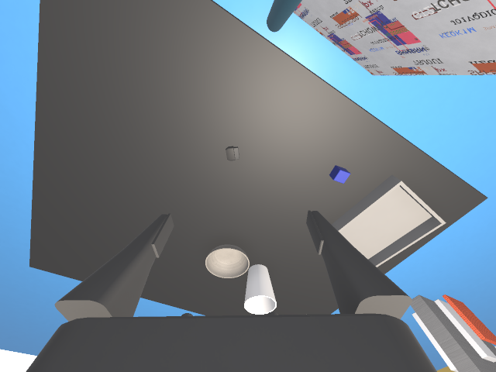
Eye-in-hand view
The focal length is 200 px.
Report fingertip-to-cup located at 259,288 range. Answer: About 17.5in
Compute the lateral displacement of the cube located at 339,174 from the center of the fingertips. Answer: Right 8.1in
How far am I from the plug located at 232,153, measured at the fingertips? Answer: About 11.0in
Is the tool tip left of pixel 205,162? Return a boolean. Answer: False
